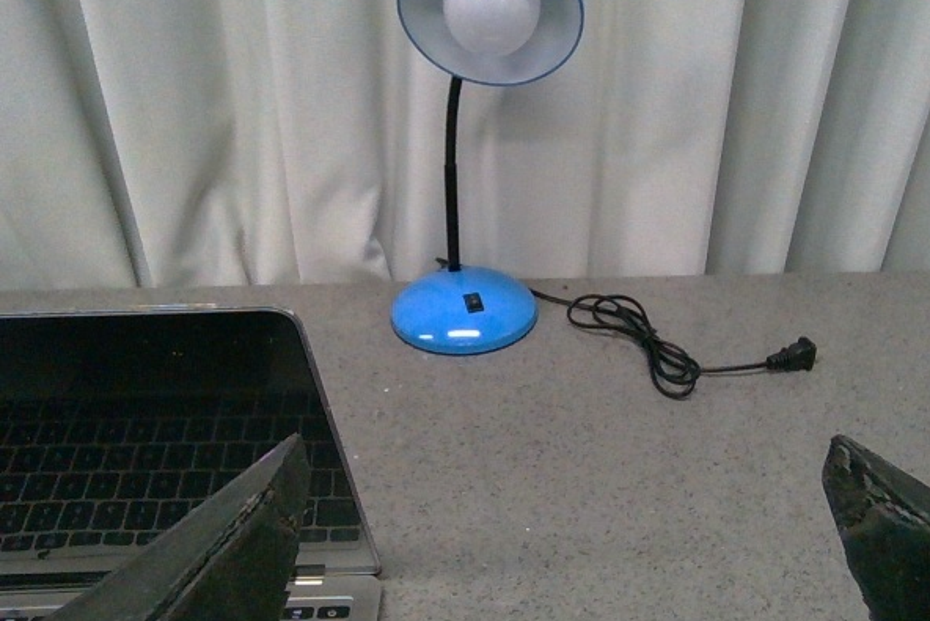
Is the blue desk lamp left or right of the gripper, and by how much (cm)? Number only. Count right as positive.
=> -1.7
Tell me how much farther the gripper must advance to line up with the blue desk lamp. In cm, please. Number only.
=> 36.3
